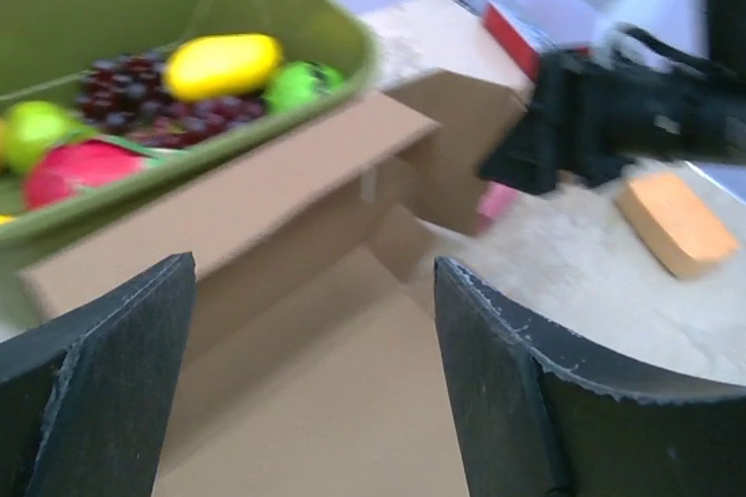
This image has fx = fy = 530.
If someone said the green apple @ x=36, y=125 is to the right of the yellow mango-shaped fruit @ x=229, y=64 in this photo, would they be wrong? Yes.
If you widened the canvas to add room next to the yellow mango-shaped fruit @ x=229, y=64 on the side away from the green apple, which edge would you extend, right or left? Right.
